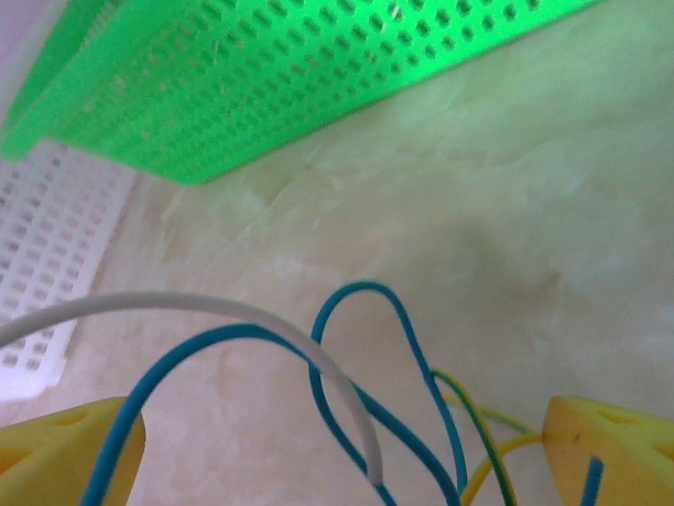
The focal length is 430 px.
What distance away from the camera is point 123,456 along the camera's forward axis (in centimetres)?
8.7

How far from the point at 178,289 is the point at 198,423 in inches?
3.29

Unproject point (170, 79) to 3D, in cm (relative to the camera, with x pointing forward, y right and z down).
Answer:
(16.9, -6.5, -6.7)

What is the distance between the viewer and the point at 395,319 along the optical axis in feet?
0.47

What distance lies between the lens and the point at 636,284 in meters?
0.10

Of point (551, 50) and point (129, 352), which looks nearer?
point (551, 50)

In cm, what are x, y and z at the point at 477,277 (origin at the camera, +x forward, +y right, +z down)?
(13.2, 4.3, 0.7)

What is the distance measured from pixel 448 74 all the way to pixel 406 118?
0.079 ft

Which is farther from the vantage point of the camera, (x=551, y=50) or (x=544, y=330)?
(x=551, y=50)

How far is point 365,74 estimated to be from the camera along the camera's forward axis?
0.17 meters

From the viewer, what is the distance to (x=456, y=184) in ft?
0.50

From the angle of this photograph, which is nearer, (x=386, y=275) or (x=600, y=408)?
(x=600, y=408)

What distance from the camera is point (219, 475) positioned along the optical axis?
164mm

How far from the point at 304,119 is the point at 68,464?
16.5cm

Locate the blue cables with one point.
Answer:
(365,286)

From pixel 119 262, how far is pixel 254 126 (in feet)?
0.56

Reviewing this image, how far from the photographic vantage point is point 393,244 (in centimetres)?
15.9

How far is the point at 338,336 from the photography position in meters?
0.16
